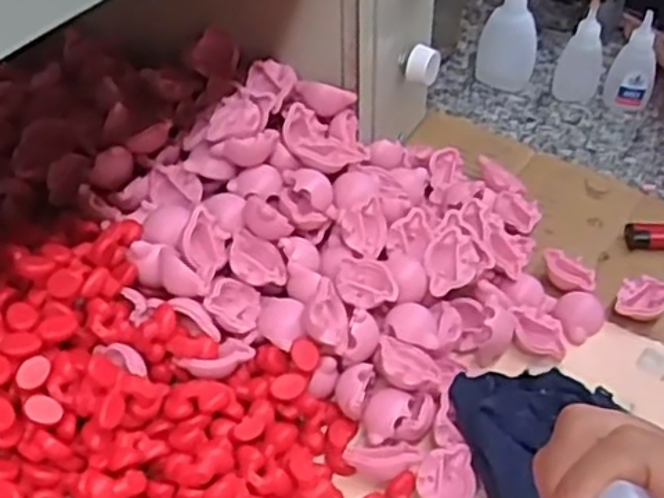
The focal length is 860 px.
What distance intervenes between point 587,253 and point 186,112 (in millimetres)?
266

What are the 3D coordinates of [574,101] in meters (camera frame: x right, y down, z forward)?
(0.186, -0.113, 0.650)

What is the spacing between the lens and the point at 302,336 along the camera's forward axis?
424mm

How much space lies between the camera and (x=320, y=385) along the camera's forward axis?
43.0 centimetres

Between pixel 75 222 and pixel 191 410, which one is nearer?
pixel 191 410

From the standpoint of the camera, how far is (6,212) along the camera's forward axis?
0.484 m

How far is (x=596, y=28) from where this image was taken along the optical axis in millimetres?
618

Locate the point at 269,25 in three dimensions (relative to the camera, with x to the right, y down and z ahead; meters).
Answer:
(-0.038, -0.137, 0.528)

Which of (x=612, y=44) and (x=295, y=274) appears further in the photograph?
(x=612, y=44)

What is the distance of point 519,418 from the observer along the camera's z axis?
41.7cm

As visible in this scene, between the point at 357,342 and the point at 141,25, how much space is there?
251 mm

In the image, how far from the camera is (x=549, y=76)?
67.8 centimetres

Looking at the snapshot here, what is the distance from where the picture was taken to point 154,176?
18.88 inches

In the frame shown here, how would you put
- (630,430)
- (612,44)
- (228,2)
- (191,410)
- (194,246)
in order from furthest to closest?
(612,44) → (228,2) → (194,246) → (191,410) → (630,430)

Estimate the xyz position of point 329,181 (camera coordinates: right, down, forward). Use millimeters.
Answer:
(-1, -37, 473)

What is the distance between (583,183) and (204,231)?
0.894ft

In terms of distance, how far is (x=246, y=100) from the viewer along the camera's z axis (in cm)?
48.5

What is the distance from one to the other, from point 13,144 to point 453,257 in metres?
0.282

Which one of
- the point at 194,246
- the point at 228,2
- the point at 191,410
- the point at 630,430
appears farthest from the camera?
the point at 228,2

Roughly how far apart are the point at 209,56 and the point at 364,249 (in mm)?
165

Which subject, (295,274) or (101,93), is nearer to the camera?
(295,274)

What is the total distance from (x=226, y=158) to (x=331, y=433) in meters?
0.160

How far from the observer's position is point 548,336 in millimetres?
467
